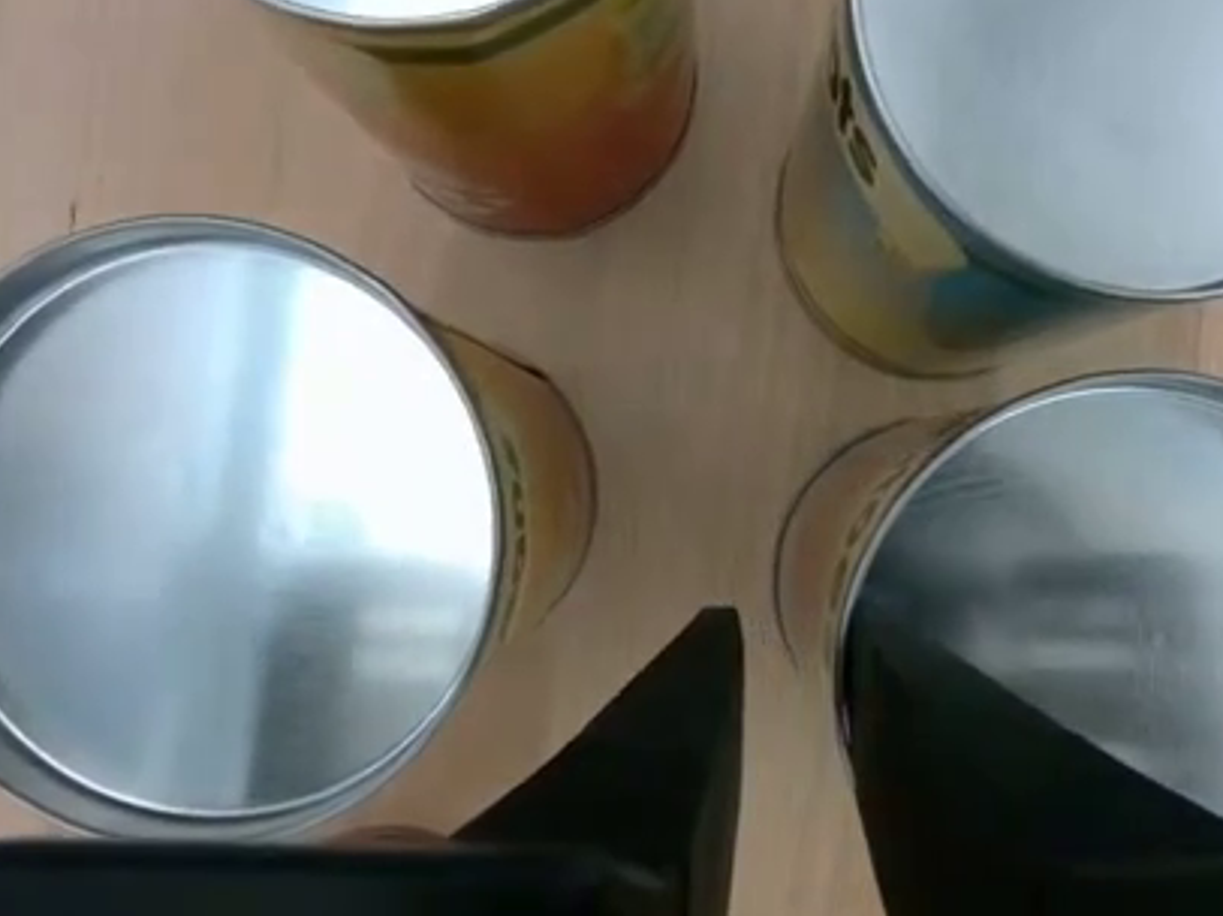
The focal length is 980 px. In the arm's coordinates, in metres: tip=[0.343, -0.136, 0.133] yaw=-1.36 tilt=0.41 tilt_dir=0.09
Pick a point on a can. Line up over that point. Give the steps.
Can: pixel (239, 489)
Going straight down, the gripper lands at: (714, 584)
Gap right in the image ≈ -0.061 m
Gap up in the image ≈ 0.018 m
Image right, in the arm's axes = (cos(yaw), sin(yaw)) = (cos(-1.36), sin(-1.36)) = (0.209, -0.978)
Image up, in the arm's axes = (-sin(yaw), cos(yaw)) = (0.978, 0.209)
Move = gap right × image right + gap up × image up = -0.061 × (0.209, -0.978) + 0.018 × (0.978, 0.209) = (0.005, 0.063) m
Target = tip + move = (0.343, -0.136) + (0.005, 0.063) = (0.348, -0.073) m
Distance to move = √(0.005² + 0.063²) = 0.063 m
Lined up before the move (within 0.02 m)? 0.063 ≥ 0.02, so no
